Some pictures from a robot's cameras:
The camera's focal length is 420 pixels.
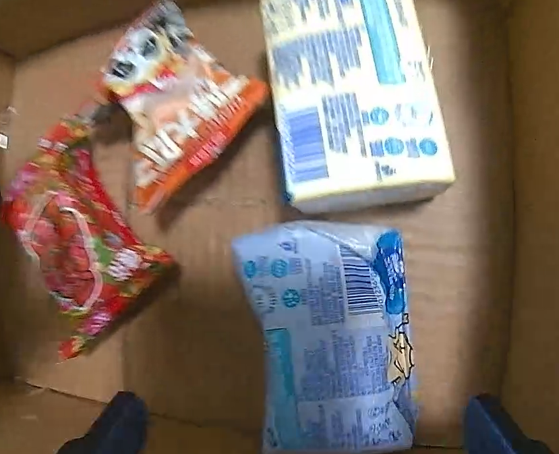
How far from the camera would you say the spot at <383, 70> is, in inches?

about 5.3 inches

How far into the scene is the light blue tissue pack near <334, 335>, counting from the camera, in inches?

about 5.6 inches

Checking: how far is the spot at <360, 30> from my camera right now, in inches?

about 5.4 inches

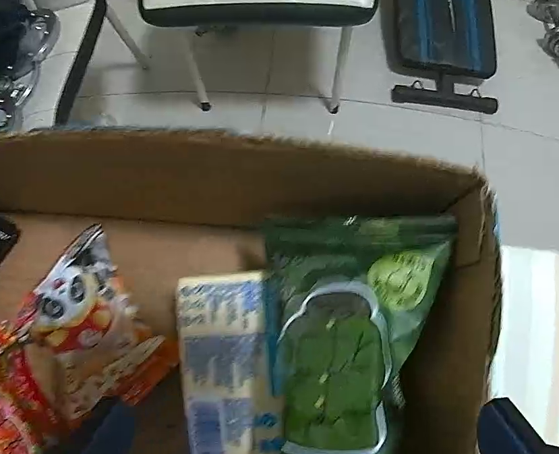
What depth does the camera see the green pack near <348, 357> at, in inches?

about 4.9 inches

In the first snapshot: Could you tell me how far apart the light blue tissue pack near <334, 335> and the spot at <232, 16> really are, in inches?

about 6.6 inches

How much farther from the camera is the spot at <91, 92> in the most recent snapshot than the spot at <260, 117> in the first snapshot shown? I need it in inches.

32.8 inches

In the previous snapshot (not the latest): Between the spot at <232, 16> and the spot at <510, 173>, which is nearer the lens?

the spot at <510, 173>

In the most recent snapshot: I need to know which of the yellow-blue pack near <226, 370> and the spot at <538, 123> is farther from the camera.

the spot at <538, 123>

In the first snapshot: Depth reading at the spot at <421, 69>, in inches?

about 5.2 inches

